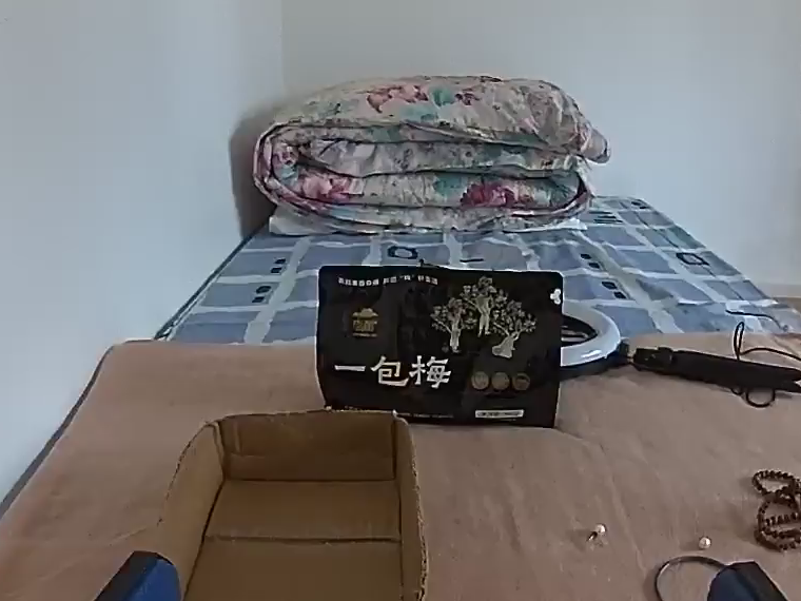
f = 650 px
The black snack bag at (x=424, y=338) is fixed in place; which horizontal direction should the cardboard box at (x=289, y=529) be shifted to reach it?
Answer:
right
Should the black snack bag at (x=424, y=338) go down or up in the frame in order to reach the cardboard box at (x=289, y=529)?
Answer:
down
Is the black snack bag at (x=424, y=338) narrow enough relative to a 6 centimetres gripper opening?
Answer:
no
